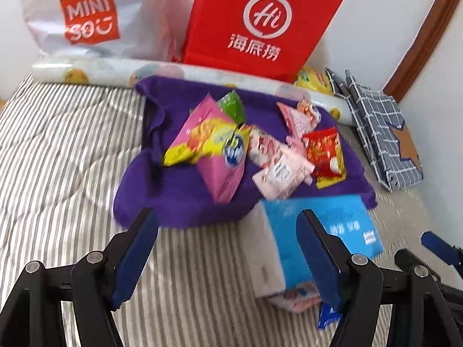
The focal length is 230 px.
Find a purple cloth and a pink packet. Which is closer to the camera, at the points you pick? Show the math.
Purple cloth: pixel (175, 191), depth ~ 24.3 cm
Pink packet: pixel (280, 179), depth ~ 27.7 cm
Compare the depths: 24.3 < 27.7
Closer to the camera: purple cloth
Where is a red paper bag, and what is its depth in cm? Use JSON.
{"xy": [263, 9], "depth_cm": 32.6}
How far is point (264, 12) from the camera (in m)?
0.331
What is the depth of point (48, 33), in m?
0.242
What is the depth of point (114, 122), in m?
0.285
